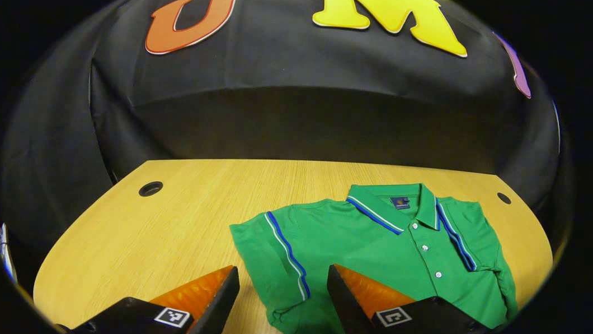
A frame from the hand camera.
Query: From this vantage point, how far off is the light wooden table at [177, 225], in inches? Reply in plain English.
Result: In this image, the depth of the light wooden table at [177, 225] is roughly 7.0 in.
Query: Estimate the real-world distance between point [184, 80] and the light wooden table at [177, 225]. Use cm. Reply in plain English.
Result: The actual distance between point [184, 80] and the light wooden table at [177, 225] is close to 26.6 cm.
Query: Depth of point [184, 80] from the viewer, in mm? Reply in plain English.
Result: Along the camera's viewing axis, point [184, 80] is 232 mm out.
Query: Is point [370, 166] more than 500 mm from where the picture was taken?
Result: no
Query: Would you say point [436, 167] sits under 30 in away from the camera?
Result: yes
